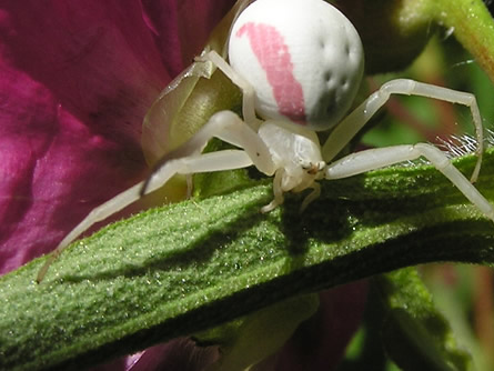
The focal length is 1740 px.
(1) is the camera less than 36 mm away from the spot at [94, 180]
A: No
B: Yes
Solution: A: No
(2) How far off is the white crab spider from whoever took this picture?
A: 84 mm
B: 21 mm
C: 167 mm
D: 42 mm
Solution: A: 84 mm
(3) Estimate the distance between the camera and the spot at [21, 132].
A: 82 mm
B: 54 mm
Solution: A: 82 mm
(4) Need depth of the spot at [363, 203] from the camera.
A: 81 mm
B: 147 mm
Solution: A: 81 mm
